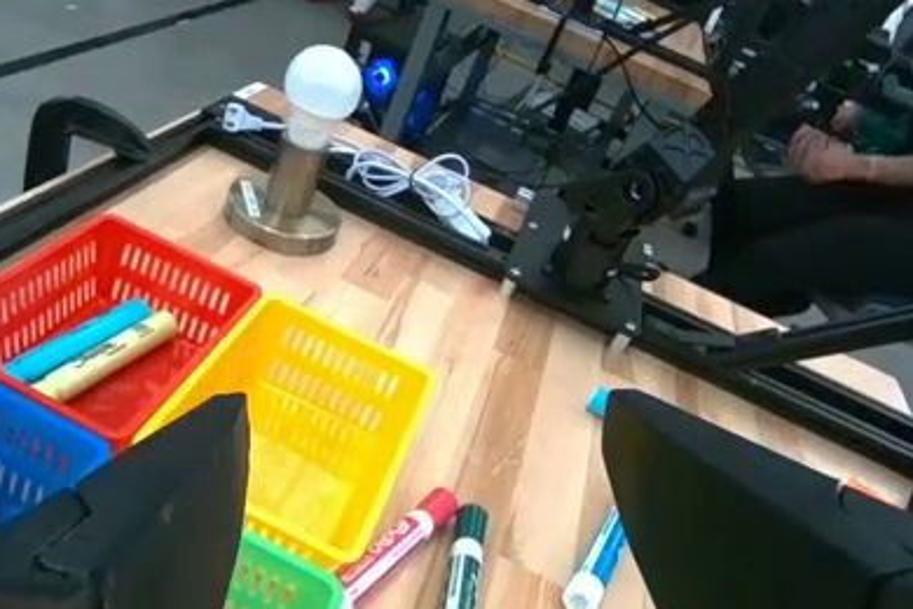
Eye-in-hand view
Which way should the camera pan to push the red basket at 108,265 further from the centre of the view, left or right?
right
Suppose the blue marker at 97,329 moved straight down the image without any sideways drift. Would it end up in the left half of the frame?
yes
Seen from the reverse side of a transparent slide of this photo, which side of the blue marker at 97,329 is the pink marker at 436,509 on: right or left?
left
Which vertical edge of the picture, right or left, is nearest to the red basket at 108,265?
left
